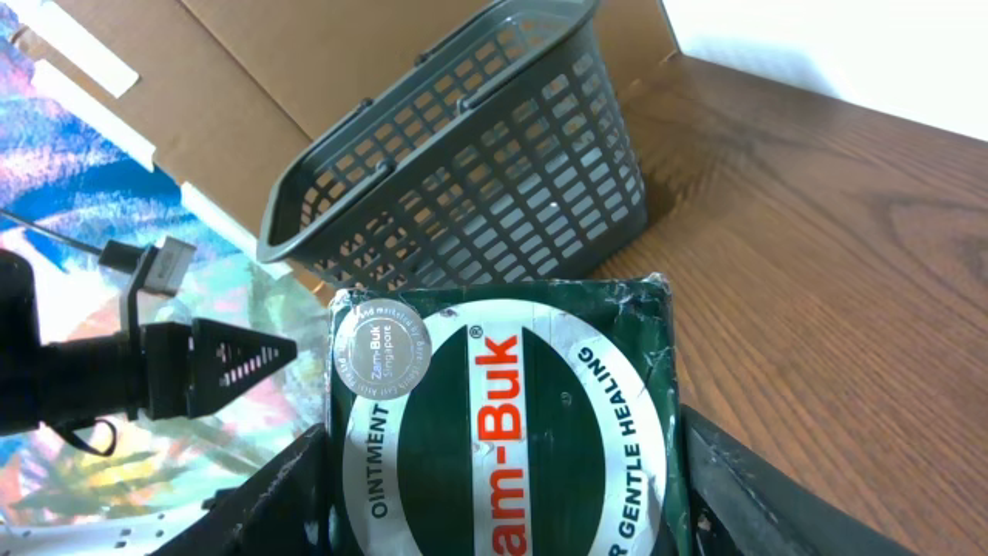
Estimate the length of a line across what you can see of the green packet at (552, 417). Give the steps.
True size ≈ 6.0 cm
Edges: (327, 424), (678, 414)
Apparent size = √((678 - 327)² + (424 - 414)²) = 351 px
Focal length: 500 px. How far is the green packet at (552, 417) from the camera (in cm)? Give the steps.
Distance = focal length · true size / apparent size = 500 · 6.0 / 351 = 8.5 cm
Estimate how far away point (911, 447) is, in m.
0.34
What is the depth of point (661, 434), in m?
0.08
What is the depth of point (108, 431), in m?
0.36
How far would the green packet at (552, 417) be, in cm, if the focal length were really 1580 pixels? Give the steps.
Distance = focal length · true size / apparent size = 1580 · 6.0 / 351 = 27.0 cm
